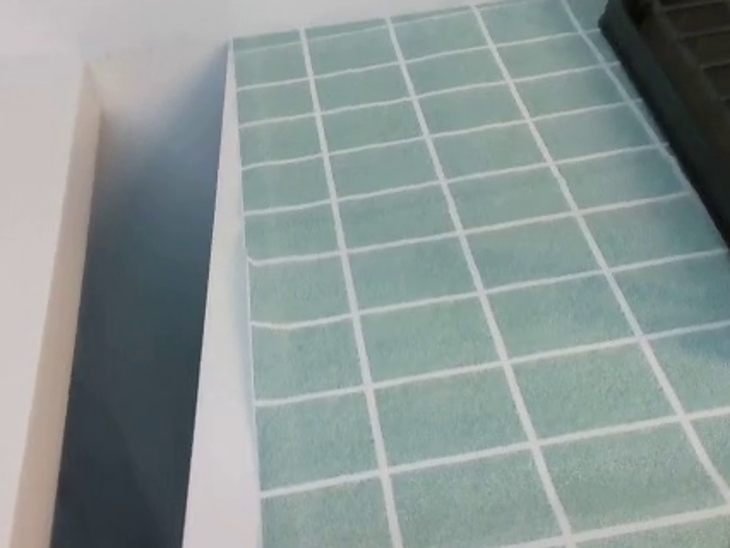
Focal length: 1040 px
depth of point <323, 499>
[cm] Number only. 31.1
By what amount is point <244, 120> deeper than point <297, 528>? [cm] Number only. 21.4
How far is point <244, 120> from the counter seen at <424, 411>? [cm] Number only. 23.0
What distance is point <355, 302> from the camera at? [cm] Number only. 38.8
Calculate the distance from point <441, 410> to point <504, 276>. [cm] Number only. 7.5
